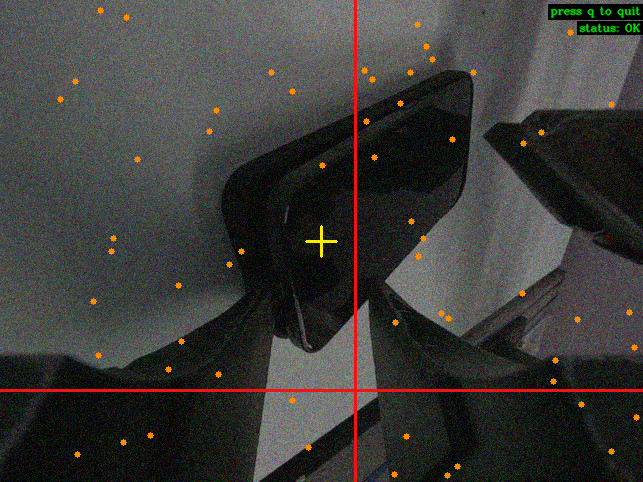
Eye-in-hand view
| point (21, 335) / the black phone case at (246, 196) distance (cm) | 7.0 |
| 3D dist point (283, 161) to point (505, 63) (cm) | 19.7 |
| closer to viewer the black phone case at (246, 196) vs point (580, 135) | black phone case at (246, 196) |
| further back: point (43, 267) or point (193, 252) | point (193, 252) |
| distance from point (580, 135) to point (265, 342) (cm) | 16.5 |
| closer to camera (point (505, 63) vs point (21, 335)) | point (21, 335) |
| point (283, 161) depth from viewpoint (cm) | 13.3 |
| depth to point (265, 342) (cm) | 13.3 |
